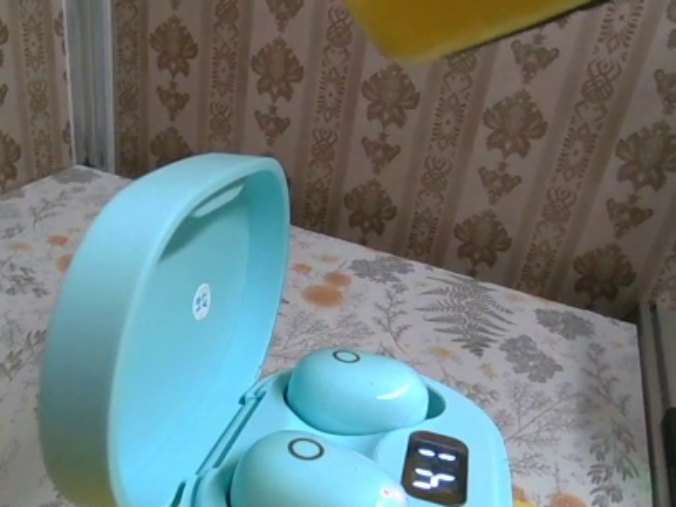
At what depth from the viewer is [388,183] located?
2.563 ft

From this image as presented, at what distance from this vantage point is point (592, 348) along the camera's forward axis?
24.42 inches

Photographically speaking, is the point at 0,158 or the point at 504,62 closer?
the point at 504,62

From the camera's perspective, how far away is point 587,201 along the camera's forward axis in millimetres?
708

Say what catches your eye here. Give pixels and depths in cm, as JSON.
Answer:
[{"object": "lit display", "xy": [438, 469], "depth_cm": 8.3}]

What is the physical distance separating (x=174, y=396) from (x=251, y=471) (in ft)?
0.067

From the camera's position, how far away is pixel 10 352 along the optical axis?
1.603 feet

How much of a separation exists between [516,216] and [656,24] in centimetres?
23.0

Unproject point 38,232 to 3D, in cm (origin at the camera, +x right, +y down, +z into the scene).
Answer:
(-31.0, -2.1, 66.7)

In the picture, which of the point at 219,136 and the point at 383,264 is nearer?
the point at 383,264

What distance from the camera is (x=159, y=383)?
8.1 centimetres

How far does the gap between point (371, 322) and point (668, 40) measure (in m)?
0.388

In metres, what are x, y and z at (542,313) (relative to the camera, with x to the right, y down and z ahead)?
(0.212, 0.063, 0.668)

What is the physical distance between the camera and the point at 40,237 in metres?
0.660

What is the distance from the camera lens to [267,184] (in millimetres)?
94

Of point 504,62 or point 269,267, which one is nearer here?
point 269,267

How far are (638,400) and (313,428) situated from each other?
0.543m

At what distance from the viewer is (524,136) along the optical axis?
0.708 m
